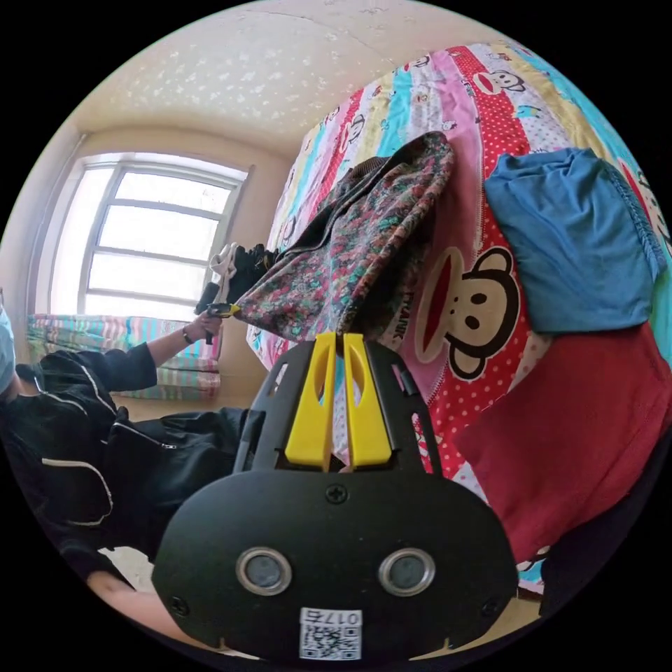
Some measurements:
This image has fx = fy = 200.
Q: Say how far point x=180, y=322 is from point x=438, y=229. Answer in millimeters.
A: Straight line: 1483 millimeters.
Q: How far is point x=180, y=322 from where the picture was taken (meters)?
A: Its depth is about 1.091 meters.
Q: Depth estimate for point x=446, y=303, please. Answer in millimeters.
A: About 242 millimeters.
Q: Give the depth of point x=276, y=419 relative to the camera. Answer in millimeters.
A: The depth is 70 millimeters.
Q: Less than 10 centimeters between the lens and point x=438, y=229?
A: No.
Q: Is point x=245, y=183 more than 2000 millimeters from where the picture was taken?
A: No.
